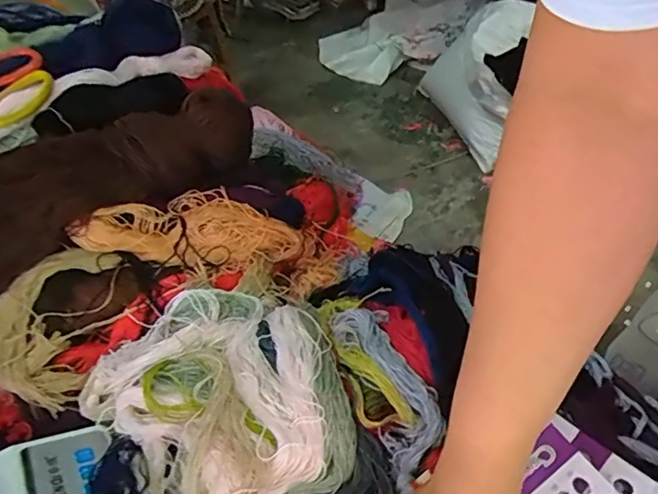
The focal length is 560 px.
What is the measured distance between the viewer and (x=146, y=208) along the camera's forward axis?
1.782 ft

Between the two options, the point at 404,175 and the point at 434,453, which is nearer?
the point at 434,453

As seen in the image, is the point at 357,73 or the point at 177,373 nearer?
the point at 177,373

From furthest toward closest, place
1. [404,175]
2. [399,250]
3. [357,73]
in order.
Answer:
[357,73]
[404,175]
[399,250]

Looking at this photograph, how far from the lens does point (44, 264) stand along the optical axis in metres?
0.503

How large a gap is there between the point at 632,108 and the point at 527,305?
0.108 meters

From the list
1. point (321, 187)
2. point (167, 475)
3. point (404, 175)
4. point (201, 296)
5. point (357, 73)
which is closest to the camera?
point (167, 475)

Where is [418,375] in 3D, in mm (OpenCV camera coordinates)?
(68, 97, 418)

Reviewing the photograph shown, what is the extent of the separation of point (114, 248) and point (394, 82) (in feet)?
5.280

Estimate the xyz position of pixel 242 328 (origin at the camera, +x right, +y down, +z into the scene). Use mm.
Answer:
(-74, 71, 488)

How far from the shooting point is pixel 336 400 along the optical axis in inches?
16.10

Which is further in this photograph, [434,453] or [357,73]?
[357,73]

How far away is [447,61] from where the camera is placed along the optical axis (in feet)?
5.549

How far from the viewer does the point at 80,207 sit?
0.520 meters

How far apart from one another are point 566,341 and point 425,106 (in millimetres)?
1649

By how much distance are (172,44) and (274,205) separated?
0.844 feet

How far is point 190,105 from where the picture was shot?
0.551m

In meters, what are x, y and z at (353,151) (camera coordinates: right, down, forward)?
(0.076, -0.292, 1.708)

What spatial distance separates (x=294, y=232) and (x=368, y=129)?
1.253 meters

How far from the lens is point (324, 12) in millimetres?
2448

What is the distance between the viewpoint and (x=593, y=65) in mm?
253

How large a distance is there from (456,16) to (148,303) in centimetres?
179.8

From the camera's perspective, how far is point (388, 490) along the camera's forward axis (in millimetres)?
388
